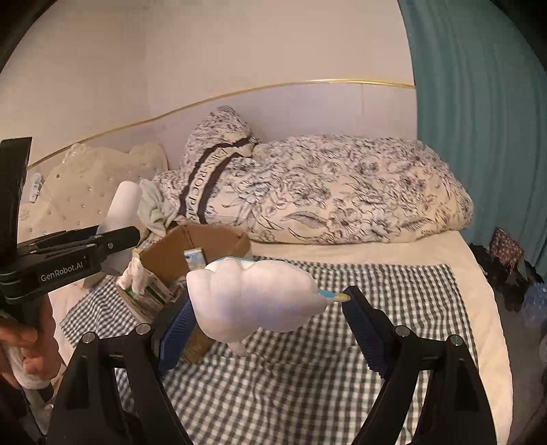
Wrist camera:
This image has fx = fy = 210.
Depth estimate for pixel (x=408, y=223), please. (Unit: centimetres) 55 centimetres.
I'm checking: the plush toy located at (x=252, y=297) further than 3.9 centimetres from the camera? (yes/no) Yes.
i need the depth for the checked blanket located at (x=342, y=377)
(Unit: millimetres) 286 millimetres.
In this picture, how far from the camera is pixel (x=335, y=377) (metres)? 0.29 metres.
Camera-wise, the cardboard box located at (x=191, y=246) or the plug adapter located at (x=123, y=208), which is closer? The plug adapter.
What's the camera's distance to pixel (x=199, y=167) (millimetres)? 717 millimetres.
